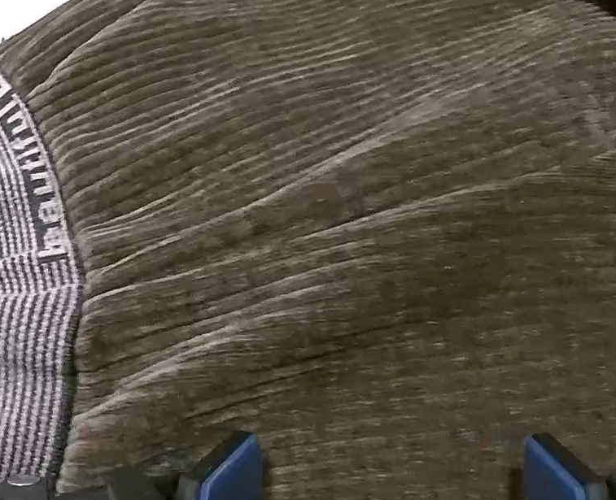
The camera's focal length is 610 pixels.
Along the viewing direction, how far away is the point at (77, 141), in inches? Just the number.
9.4
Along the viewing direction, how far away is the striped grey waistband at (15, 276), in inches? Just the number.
8.1
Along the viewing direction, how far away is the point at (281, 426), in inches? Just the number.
6.9
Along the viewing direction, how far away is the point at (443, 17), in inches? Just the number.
10.5
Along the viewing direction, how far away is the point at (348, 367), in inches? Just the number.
7.2
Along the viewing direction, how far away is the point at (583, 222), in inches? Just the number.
7.8
